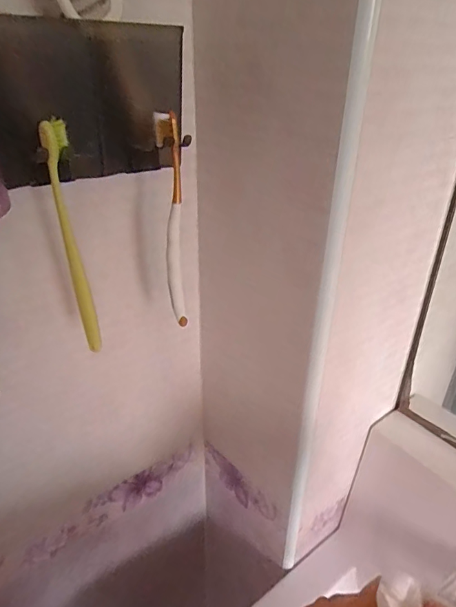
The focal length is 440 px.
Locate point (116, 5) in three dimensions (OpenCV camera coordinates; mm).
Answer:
(-85, -226, 329)

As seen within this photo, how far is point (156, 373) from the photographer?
21.48 inches

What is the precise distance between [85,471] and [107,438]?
5.0 cm

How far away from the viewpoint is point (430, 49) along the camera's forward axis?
12.52 inches

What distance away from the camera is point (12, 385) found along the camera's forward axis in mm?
432

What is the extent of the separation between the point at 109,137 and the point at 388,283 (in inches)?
11.41

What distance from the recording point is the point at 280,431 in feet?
1.637

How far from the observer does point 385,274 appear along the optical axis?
1.377 feet

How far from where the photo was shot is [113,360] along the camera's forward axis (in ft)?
1.653

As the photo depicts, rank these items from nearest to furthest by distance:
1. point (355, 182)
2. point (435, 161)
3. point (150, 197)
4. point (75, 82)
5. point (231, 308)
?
point (75, 82) < point (355, 182) < point (435, 161) < point (150, 197) < point (231, 308)

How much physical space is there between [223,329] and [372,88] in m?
0.309

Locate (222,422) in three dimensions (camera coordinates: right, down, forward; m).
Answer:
(-0.008, 0.164, 0.599)

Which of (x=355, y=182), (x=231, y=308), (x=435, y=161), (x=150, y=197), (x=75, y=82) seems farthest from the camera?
(x=231, y=308)

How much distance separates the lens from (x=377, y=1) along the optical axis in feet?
0.909

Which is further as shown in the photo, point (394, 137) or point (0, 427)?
point (0, 427)

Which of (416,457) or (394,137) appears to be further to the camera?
(416,457)

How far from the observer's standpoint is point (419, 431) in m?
0.545

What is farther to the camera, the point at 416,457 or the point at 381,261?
the point at 416,457

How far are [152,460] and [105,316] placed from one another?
9.66 inches

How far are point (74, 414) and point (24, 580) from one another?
0.796 ft

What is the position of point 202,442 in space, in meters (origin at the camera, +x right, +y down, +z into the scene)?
(-0.038, 0.210, 0.656)

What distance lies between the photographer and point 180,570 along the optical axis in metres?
0.742

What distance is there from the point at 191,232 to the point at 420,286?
0.261 meters
